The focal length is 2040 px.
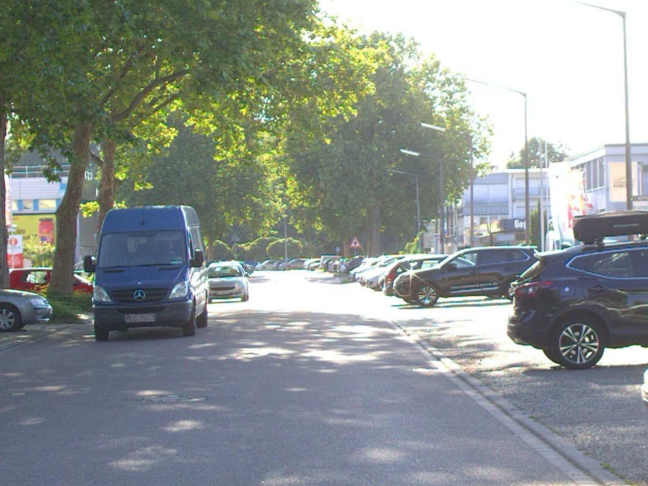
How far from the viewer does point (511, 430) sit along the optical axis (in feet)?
56.0

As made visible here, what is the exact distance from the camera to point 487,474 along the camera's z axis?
527 inches

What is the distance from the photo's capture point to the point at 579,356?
84.9 feet

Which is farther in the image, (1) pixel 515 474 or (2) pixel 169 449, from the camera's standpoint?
(2) pixel 169 449

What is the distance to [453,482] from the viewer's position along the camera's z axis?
12849 millimetres

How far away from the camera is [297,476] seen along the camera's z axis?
13098 millimetres

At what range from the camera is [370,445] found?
15.5 metres

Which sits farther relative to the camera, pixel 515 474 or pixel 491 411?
pixel 491 411

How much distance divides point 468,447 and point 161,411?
453 centimetres

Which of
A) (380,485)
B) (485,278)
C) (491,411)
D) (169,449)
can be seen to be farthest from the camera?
(485,278)

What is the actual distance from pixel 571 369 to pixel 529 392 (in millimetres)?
4166

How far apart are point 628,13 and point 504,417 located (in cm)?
4141

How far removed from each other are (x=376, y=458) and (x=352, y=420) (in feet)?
12.8

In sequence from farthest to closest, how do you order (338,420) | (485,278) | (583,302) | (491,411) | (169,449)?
(485,278), (583,302), (491,411), (338,420), (169,449)

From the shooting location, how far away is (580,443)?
50.9 ft

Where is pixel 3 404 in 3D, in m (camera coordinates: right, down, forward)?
(-3.31, 1.65, 21.07)

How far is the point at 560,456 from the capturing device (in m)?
14.7

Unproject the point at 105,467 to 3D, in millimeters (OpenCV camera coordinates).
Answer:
(-1462, 1495, 13672)

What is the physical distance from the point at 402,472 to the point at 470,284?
4740 cm

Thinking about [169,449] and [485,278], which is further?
[485,278]

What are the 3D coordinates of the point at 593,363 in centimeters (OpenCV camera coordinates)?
(342, 152, 2589)

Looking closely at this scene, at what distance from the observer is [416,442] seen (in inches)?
626

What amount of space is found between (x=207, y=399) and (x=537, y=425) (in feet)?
14.3
